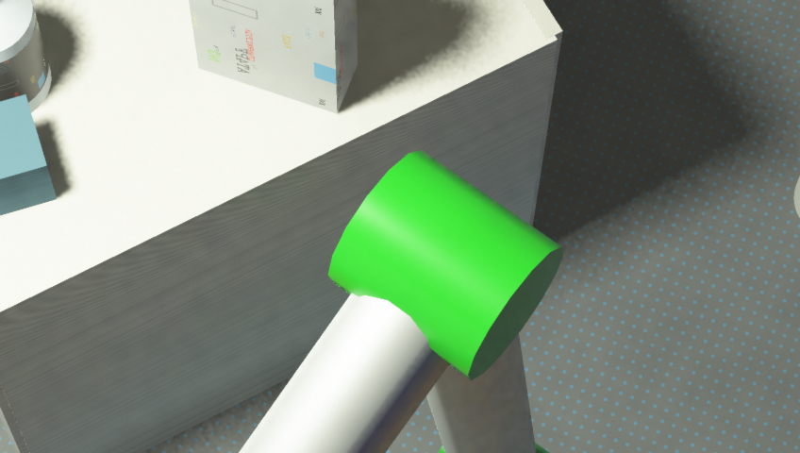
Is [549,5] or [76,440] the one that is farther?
[549,5]

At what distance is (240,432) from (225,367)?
3.62 inches

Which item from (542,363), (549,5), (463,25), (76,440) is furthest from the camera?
(549,5)

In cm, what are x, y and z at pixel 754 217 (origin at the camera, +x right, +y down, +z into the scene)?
(28.3, -0.7, 191.9)

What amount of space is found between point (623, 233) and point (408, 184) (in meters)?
0.83

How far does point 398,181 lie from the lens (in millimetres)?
1101

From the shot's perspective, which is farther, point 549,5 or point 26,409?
point 549,5

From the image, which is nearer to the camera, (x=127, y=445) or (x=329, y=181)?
(x=329, y=181)

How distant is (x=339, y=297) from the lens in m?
1.77

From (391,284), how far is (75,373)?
22.83 inches

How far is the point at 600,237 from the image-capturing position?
1.91 m

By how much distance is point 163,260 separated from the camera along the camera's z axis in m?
1.54

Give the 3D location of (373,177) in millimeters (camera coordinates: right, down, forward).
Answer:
(-18, -32, 1603)

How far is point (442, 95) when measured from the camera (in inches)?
60.84

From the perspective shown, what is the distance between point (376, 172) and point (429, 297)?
1.683 ft

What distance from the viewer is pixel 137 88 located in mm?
1545

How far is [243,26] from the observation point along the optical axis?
4.830ft

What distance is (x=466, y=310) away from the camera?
108.4 cm

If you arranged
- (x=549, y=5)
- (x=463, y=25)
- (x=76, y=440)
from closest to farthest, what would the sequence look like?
(x=463, y=25)
(x=76, y=440)
(x=549, y=5)

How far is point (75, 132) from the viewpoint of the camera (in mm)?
1532

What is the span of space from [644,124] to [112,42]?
55.1 cm

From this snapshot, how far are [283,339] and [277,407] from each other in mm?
648

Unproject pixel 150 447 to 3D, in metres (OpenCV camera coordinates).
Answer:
(-0.191, 0.169, 1.837)
